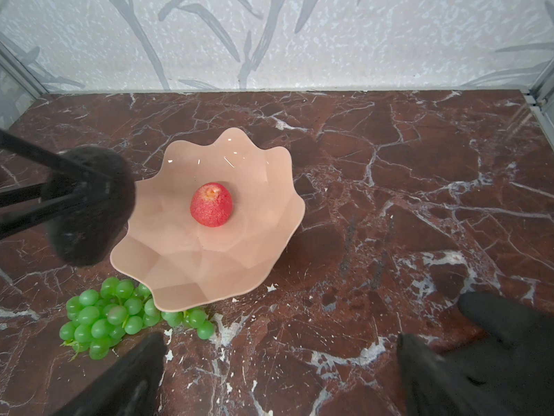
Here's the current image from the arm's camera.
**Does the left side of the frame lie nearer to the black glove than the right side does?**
no

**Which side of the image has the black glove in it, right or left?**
right

